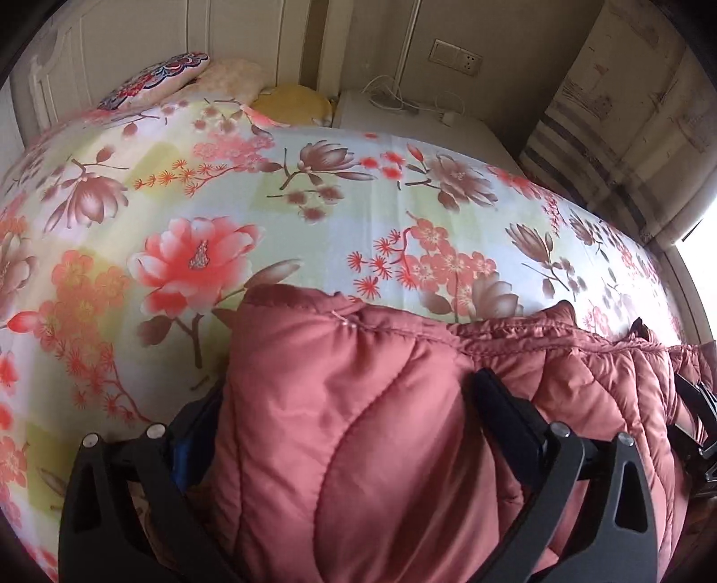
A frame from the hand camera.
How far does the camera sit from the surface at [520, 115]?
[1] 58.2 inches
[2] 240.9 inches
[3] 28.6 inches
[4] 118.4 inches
[3] 28.6 inches
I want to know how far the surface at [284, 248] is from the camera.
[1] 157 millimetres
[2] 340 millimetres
[1] 157 millimetres
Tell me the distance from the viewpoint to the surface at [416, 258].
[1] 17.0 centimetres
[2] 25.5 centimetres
[1] 17.0 centimetres
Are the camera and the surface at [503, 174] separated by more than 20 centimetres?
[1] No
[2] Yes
[2] Yes
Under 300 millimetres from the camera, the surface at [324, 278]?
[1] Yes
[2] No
[1] Yes
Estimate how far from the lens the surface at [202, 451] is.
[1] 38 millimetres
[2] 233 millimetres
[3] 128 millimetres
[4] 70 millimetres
[4] 70 millimetres
